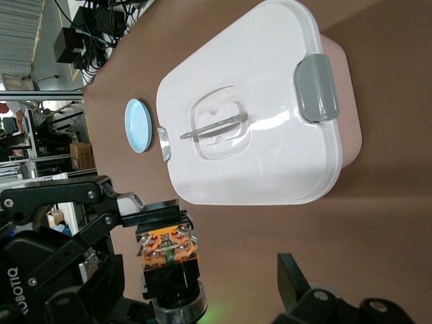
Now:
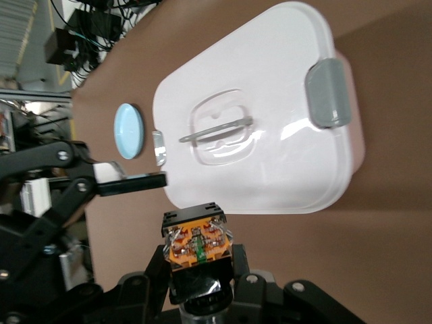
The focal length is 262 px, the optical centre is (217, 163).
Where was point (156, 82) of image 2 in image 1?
[160, 78]
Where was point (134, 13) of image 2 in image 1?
[136, 8]
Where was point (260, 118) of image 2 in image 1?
[254, 113]
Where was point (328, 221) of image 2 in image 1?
[330, 207]
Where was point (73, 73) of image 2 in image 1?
[83, 70]
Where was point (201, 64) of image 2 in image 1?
[198, 62]
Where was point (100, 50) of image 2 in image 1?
[106, 46]
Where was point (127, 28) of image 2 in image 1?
[131, 23]
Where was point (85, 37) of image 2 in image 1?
[91, 35]
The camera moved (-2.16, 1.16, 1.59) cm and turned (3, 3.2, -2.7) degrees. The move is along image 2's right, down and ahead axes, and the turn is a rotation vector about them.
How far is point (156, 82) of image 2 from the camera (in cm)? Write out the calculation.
Match in image 1: (160, 78)
Lens distortion: small
Without the rotation = (160, 78) rotated by (-3, -3.2, 2.7) degrees = (149, 89)
Disparity in x = 149 - 156 = -7 px, too small to triangulate
Depth by eye: about 74.8 cm
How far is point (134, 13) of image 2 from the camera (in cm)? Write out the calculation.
Match in image 1: (136, 8)
Lens distortion: small
Without the rotation = (136, 8) rotated by (-3, -3.2, 2.7) degrees = (129, 20)
Disparity in y = 20 - 13 = 7 px, too small to triangulate
Depth by eye: about 81.0 cm
